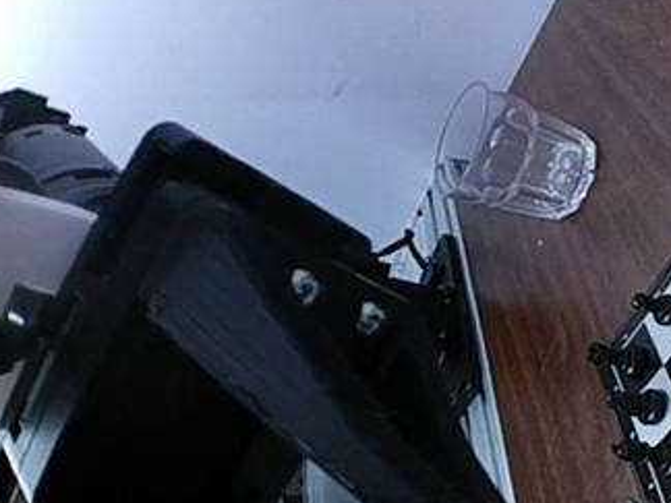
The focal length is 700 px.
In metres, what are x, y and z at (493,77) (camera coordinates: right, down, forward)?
(0.160, -0.183, 0.707)

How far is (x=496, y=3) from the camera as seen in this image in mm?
652

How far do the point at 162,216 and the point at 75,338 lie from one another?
30mm

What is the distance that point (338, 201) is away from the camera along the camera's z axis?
81.6 cm

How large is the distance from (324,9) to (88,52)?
24.1 centimetres

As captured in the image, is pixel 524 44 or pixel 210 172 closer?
pixel 210 172

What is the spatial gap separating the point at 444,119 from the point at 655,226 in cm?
39.6

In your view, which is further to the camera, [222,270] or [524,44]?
[524,44]

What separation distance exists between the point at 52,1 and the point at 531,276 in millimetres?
519

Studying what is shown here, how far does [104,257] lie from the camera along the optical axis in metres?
0.135

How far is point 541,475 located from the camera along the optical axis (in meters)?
0.419

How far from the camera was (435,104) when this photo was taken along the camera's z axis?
72.8 centimetres

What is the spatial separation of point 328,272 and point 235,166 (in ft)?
0.092

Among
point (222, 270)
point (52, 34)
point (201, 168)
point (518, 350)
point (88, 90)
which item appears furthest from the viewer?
point (88, 90)

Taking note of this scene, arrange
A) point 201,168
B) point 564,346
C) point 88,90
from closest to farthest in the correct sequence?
1. point 201,168
2. point 564,346
3. point 88,90

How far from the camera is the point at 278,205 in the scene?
0.146 meters

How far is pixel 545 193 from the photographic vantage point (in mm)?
453

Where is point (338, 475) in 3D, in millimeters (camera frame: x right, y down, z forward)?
(0, 33, 100)

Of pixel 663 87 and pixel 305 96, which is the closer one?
pixel 663 87

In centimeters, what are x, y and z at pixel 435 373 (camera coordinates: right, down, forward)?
(2.0, 2.4, 13.7)

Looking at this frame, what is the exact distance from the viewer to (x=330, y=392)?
3.99 inches

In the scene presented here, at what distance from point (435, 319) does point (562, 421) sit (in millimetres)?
214

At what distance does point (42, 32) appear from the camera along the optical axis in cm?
65.3
